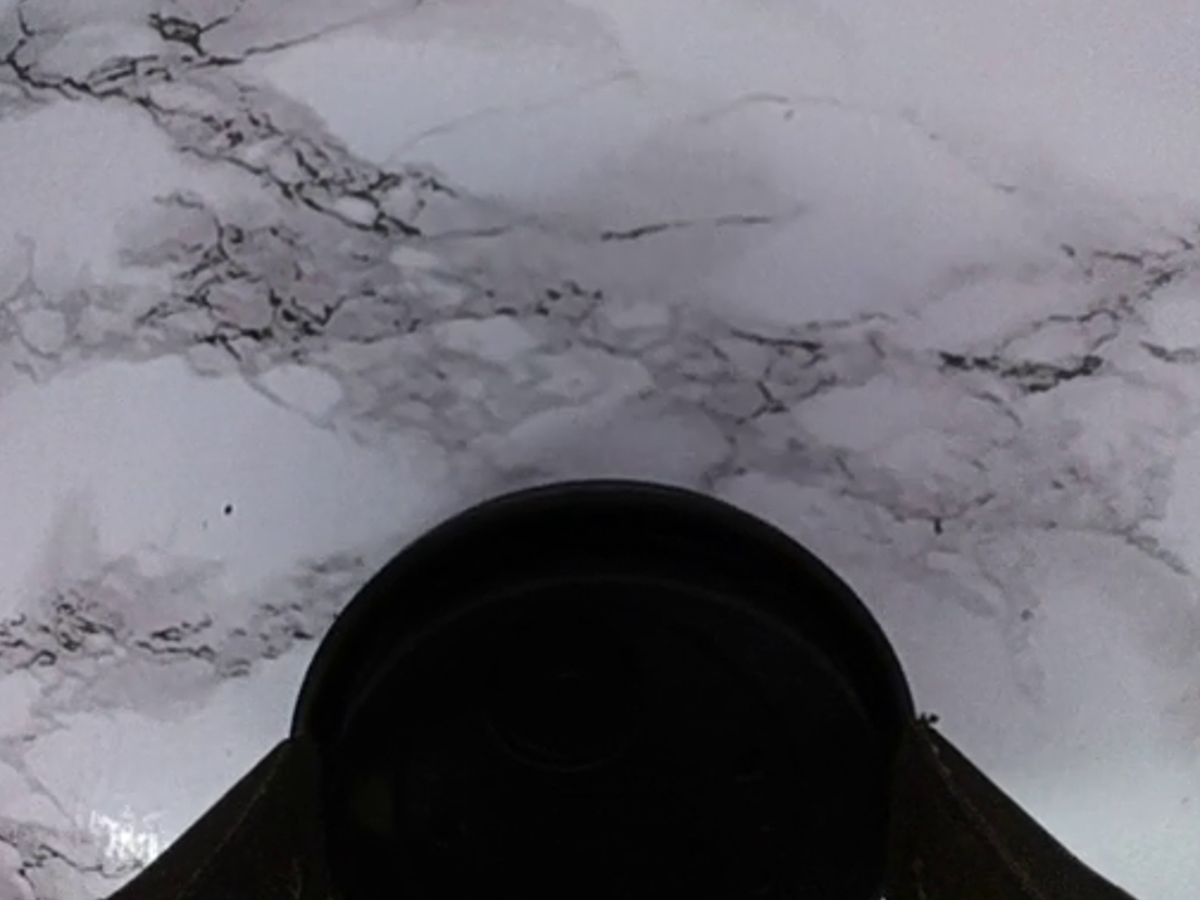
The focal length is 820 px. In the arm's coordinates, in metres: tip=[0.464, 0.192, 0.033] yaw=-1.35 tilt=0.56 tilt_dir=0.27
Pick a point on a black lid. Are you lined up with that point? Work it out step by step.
Black lid: at (605, 715)
Going straight down, the gripper lands at: (608, 786)
Offset right in the image ≈ 0.001 m
Offset up in the image ≈ 0.012 m
Image right, in the arm's axes = (cos(yaw), sin(yaw)) = (cos(-1.35), sin(-1.35)) = (0.219, -0.976)
Image up, in the arm's axes = (-sin(yaw), cos(yaw)) = (0.976, 0.219)
Move = offset right × image right + offset up × image up = 0.001 × (0.219, -0.976) + 0.012 × (0.976, 0.219) = (0.012, 0.002) m
New position = tip + move = (0.464, 0.192) + (0.012, 0.002) = (0.476, 0.194) m
Length of the move = √(0.012² + 0.002²) = 0.012 m
Lined up (within 0.02 m)? 0.012 < 0.02, so yes
